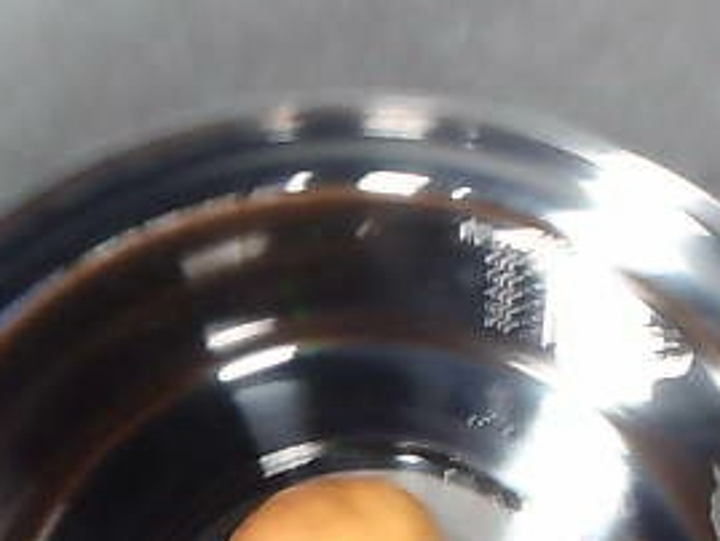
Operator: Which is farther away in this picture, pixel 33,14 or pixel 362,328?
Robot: pixel 33,14
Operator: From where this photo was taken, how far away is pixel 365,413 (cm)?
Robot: 32.6
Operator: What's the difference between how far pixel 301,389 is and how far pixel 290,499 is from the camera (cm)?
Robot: 4.7
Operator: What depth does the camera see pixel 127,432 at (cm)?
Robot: 30.4
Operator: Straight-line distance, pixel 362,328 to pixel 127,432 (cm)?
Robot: 6.5
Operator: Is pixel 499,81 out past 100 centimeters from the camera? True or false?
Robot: false
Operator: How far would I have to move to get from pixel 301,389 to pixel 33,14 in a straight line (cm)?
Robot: 22.8
